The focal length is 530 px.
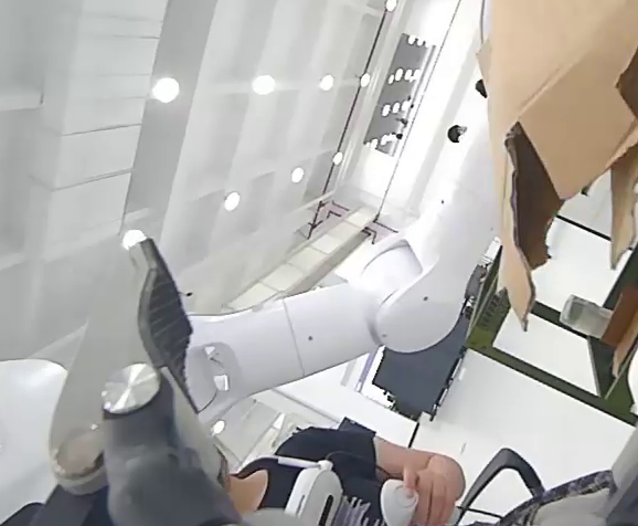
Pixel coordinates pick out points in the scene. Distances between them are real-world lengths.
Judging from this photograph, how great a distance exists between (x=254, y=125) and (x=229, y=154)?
445 millimetres

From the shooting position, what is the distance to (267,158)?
634.2cm

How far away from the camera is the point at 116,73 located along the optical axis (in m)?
4.469

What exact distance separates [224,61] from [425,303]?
512.7 centimetres

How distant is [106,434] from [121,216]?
5.318 meters

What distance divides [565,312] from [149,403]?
1.259 metres

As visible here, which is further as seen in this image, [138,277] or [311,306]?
[311,306]

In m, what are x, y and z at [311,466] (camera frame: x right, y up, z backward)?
(-0.010, -0.308, -0.859)

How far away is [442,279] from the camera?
1.874 ft

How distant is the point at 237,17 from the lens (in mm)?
5079

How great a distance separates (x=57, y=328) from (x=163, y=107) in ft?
6.847

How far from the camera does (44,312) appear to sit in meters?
4.943

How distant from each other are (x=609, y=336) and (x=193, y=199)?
506.0 cm

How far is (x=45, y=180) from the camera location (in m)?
4.450

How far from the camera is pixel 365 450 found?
92.6 cm

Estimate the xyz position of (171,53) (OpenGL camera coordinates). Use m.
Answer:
(-1.313, 1.863, -4.899)

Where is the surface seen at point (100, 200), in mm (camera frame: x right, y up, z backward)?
(-1788, 539, -4848)

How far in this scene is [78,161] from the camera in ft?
14.924

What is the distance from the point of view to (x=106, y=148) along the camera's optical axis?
4.692m
